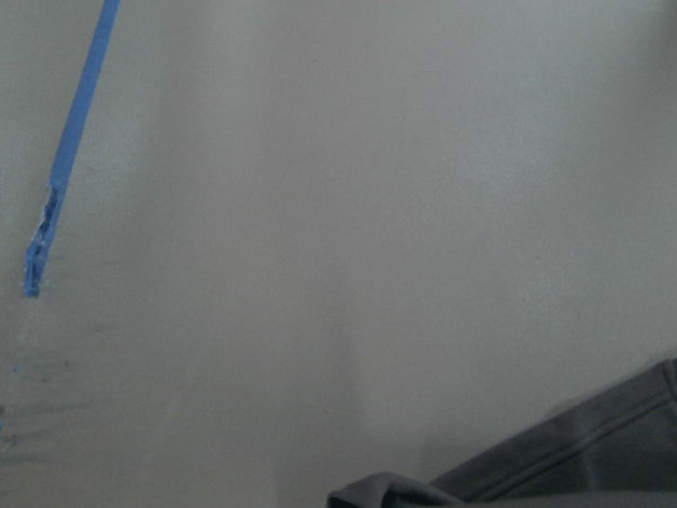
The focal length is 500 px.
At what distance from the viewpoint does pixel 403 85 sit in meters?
0.276

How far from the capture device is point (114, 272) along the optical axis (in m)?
0.228

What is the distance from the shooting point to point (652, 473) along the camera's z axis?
195 millimetres

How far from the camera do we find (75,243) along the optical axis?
9.17 inches

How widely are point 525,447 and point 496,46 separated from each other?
217 mm

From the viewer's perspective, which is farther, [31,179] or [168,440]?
[31,179]

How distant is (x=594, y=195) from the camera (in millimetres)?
251

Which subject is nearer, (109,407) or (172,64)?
(109,407)

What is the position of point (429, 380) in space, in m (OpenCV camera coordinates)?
(0.039, 0.053, 0.212)

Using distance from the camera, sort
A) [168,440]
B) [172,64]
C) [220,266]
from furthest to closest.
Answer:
[172,64], [220,266], [168,440]

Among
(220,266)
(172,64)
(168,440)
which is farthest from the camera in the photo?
(172,64)

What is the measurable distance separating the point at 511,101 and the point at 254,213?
15.2cm

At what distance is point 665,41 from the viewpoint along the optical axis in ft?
0.968

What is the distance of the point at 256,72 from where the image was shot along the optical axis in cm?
27.7

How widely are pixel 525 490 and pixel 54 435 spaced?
0.615 ft

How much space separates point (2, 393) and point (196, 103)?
164mm

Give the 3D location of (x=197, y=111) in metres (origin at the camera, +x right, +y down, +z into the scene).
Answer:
(-0.075, -0.076, 0.265)

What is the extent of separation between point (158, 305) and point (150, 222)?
4.2 centimetres

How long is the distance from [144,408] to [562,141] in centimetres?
23.9

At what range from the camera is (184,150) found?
0.255 m

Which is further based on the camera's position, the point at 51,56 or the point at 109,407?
the point at 51,56

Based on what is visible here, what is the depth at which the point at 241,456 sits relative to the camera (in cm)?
19.8

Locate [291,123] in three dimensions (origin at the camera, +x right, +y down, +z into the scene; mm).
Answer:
(-25, -69, 264)
